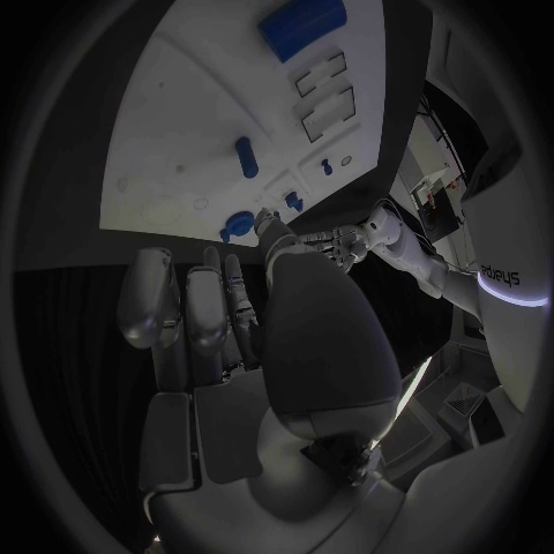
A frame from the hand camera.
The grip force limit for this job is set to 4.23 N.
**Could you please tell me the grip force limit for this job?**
4.23 N

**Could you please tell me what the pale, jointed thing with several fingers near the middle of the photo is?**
It is a robotic hand.

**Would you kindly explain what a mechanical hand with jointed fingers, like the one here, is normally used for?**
It is normally used for grasping and handling objects.

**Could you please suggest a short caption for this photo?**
Robot hand reaching toward a table

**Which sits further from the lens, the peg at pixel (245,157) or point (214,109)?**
The peg at pixel (245,157) lies farther out.

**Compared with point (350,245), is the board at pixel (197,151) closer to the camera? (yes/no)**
yes

